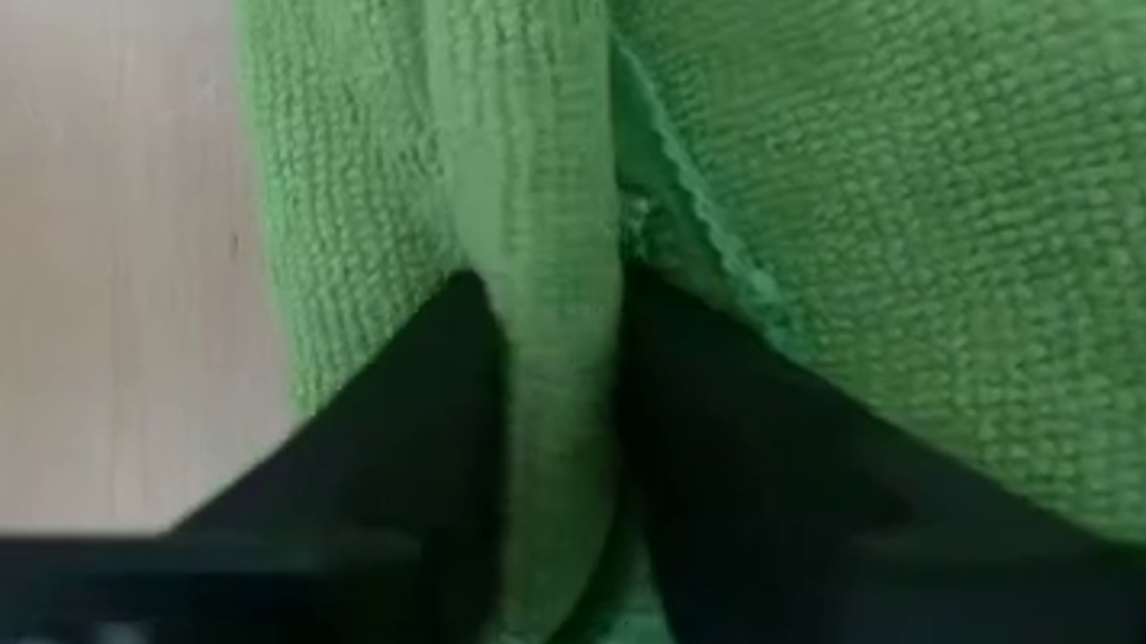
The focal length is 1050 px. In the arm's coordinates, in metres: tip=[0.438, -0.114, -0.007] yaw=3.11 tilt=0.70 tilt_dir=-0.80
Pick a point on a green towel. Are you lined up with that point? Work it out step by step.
Green towel: pixel (526, 204)
Going straight down, the gripper lands at: (544, 350)
Gap right in the image ≈ 0.004 m
Gap up in the image ≈ 0.014 m
Image right, in the arm's axes = (cos(yaw), sin(yaw)) = (cos(3.11), sin(3.11)) = (-1.000, 0.032)
Image up, in the arm's axes = (-sin(yaw), cos(yaw)) = (-0.032, -1.000)
Move = gap right × image right + gap up × image up = 0.004 × (-1.000, 0.032) + 0.014 × (-0.032, -1.000) = (-0.004, -0.014) m
Goal = tip + move = (0.438, -0.114) + (-0.004, -0.014) = (0.434, -0.128) m
Distance to move = √((-0.004)² + (-0.014)²) = 0.015 m
Lined up (within 0.02 m)? 0.015 < 0.02, so yes
